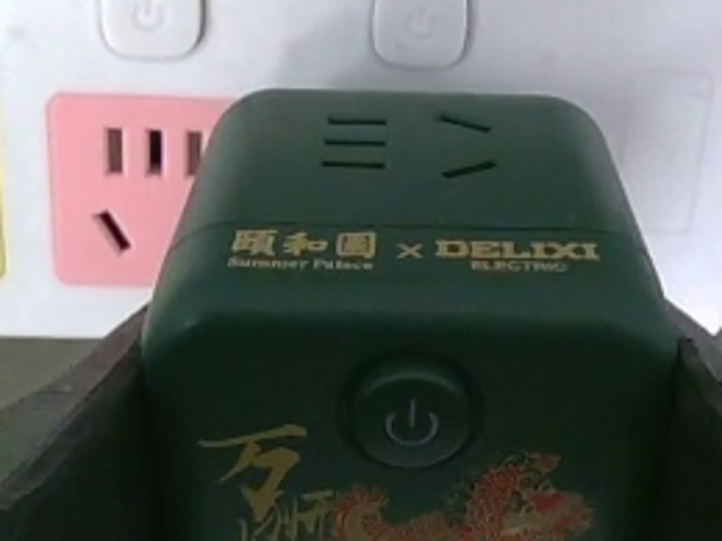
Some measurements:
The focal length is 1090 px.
> how far apart the dark green cube plug at <415, 370> and the pink socket at <123, 184>
A rough figure will do.
Best guess: 8cm.
> Which has the larger distance to the camera, the white power strip at <720, 101> or pixel <559, 287>?
The more distant is the white power strip at <720, 101>.
> So how far away from us is the dark green cube plug at <415, 370> in this picture? A rough figure will do.
Looks like 11cm.
> What distance separates pixel <9, 237> from the camera? A rough figure will do.
I'd estimate 18cm.
> Depth estimate for pixel <84, 506>, please. A rough figure will do.
Looks like 10cm.
> The pink socket at <123, 184> vs pixel <43, 373>: is the first one farther from the camera?
Nope
